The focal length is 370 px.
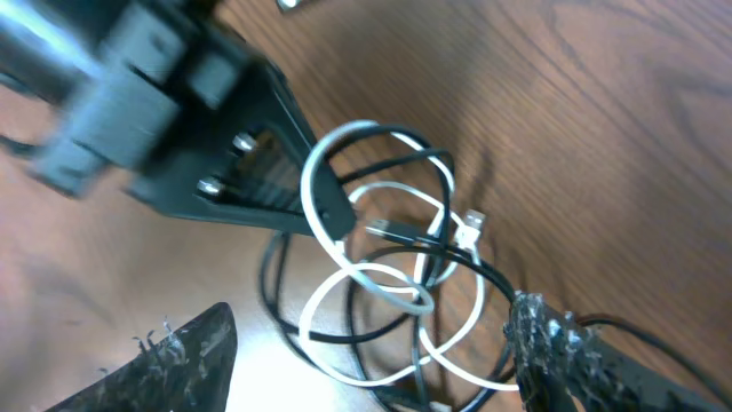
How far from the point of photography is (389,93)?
300 millimetres

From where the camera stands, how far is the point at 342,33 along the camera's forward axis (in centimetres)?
32.2

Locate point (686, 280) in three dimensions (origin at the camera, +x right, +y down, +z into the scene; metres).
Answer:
(0.206, 0.049, 0.233)

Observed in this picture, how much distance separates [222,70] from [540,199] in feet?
0.744

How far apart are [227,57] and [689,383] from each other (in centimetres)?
29.9

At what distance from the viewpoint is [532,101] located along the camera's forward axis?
0.920 ft

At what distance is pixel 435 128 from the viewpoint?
0.938ft

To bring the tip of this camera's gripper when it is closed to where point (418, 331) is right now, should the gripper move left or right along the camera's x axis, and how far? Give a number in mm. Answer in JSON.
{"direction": "right", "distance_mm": 37}

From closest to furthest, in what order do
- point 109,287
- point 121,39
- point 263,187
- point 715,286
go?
point 121,39 < point 263,187 < point 715,286 < point 109,287

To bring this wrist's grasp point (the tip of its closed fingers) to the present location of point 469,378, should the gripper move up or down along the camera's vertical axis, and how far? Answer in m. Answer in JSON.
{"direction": "down", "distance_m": 0.075}

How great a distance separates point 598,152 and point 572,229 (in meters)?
0.061

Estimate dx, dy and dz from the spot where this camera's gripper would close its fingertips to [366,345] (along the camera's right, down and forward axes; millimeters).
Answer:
(3, 61, 157)

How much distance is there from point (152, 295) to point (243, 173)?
0.200 m

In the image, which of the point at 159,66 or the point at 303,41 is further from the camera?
the point at 303,41

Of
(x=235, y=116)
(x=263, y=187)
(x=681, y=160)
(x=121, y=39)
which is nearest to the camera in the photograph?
(x=121, y=39)

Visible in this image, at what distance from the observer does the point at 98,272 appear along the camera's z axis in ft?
0.973

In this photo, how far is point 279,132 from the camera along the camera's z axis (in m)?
0.135

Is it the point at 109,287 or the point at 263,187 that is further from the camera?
the point at 109,287

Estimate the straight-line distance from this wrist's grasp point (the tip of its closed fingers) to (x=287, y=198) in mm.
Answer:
77

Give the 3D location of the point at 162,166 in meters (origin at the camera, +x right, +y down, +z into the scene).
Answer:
(-0.068, -0.013, 0.126)

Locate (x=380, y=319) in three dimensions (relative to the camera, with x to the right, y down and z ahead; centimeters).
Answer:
(1.2, 7.9, 25.5)

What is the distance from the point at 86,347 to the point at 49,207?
12.9 cm

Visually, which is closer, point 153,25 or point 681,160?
point 153,25

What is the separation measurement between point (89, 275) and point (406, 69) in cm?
30.7

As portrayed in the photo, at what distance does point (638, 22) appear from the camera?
28.5 centimetres

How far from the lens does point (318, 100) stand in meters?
0.308

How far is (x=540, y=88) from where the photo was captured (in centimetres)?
28.2
